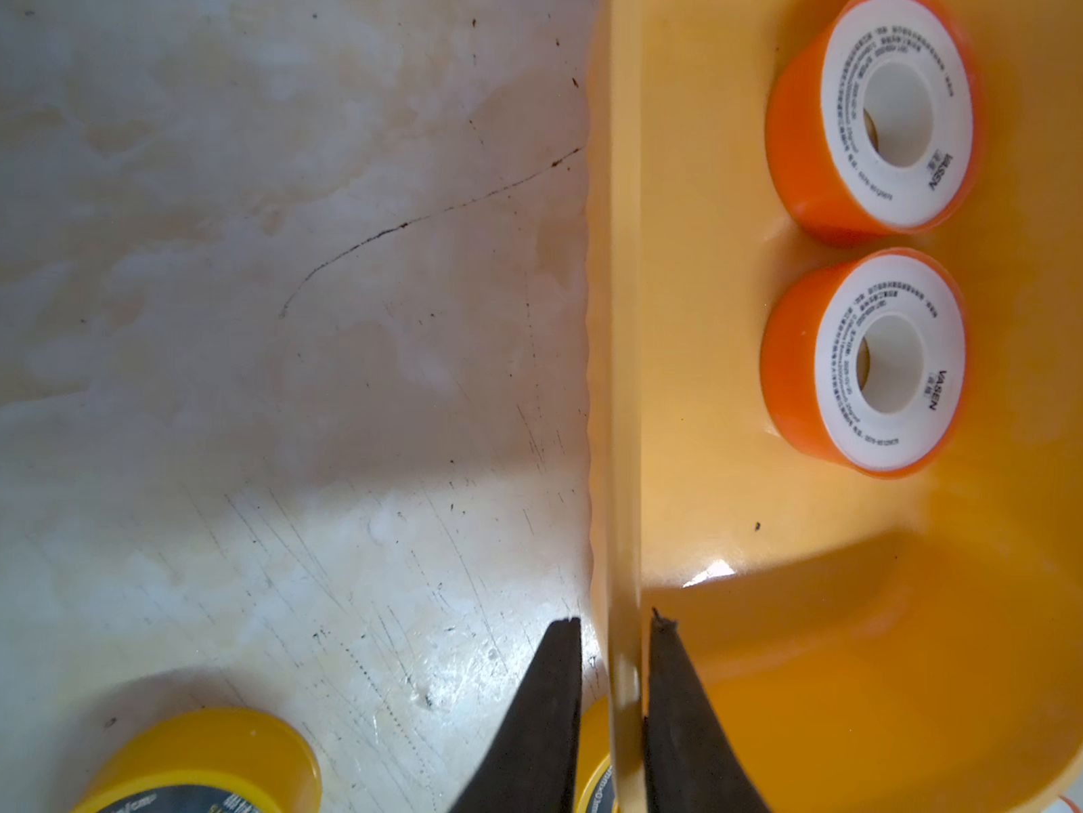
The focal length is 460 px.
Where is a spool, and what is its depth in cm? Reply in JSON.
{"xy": [899, 40], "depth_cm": 14.4}
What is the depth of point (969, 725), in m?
0.141
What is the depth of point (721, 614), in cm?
16.2
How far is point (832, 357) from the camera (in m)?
0.143
